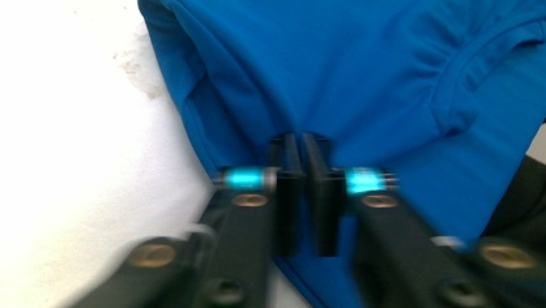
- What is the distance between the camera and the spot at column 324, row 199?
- 8 cm
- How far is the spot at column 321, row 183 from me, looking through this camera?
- 8 cm
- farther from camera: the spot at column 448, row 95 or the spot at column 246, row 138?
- the spot at column 448, row 95
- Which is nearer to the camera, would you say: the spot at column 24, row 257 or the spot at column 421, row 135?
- the spot at column 24, row 257
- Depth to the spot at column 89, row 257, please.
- 10 cm
